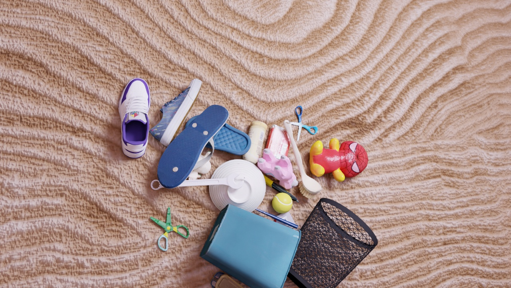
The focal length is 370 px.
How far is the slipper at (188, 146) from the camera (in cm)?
108.1
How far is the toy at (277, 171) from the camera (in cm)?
117.2
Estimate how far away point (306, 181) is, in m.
1.173
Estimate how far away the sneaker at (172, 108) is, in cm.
111.6
